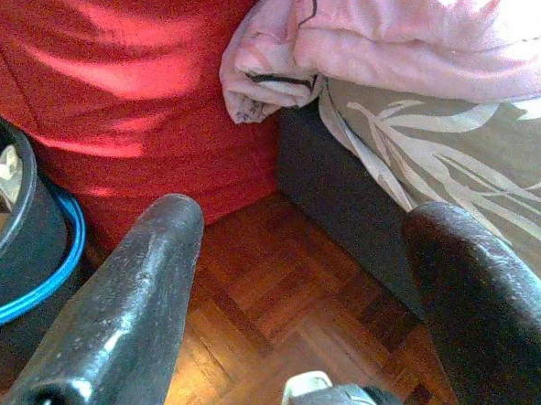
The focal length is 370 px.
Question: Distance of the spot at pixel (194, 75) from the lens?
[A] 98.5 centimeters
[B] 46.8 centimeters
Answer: B

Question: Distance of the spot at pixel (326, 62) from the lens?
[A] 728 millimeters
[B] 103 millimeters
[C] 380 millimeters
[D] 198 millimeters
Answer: C

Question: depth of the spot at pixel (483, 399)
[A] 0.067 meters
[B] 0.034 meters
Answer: A

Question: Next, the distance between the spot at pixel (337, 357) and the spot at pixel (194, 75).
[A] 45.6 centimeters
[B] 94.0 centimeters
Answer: A

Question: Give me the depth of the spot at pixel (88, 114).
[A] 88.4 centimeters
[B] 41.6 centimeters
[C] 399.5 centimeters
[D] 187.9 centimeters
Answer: B

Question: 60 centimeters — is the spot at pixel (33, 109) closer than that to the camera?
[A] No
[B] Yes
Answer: B

